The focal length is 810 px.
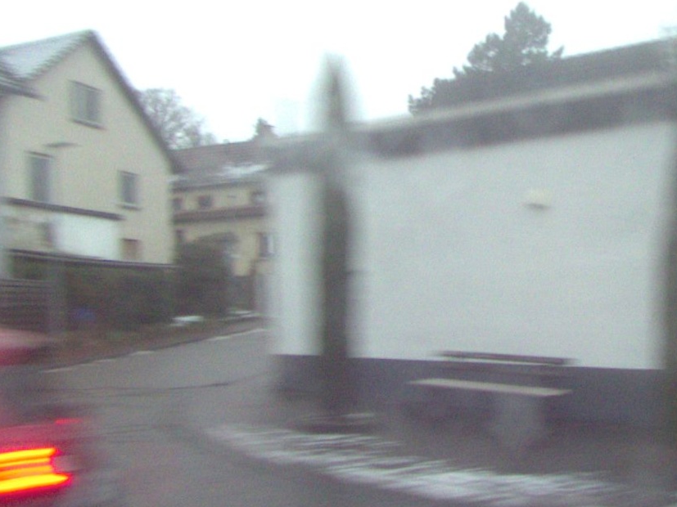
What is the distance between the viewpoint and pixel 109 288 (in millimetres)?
22535

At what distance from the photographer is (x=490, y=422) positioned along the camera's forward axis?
398 inches

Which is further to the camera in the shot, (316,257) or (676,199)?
(316,257)

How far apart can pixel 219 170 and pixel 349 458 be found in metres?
43.6

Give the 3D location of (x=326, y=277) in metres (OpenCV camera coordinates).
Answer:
(-0.13, 0.29, 9.71)

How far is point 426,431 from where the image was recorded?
933cm

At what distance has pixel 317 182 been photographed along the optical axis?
9852mm

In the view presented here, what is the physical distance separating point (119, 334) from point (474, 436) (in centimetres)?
1531

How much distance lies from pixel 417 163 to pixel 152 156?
24.7 m

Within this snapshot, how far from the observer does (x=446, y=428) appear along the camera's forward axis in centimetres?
971

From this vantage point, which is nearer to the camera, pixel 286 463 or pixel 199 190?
pixel 286 463

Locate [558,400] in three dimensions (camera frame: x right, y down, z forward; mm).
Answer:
(2944, 1880, 10510)

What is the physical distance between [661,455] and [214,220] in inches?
1685

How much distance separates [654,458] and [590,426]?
8.55 ft

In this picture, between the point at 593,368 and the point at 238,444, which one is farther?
the point at 593,368

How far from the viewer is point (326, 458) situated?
26.1 feet

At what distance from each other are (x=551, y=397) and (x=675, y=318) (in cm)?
307

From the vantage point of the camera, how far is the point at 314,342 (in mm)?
9741

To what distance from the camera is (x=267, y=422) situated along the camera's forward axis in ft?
33.0

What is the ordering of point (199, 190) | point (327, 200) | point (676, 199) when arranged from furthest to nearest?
1. point (199, 190)
2. point (327, 200)
3. point (676, 199)

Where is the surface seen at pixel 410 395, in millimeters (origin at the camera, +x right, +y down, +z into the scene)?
(1074, 2028, 11877)

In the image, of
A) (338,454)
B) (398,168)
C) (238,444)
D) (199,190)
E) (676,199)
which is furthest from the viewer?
(199,190)

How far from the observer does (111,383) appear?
1494 centimetres
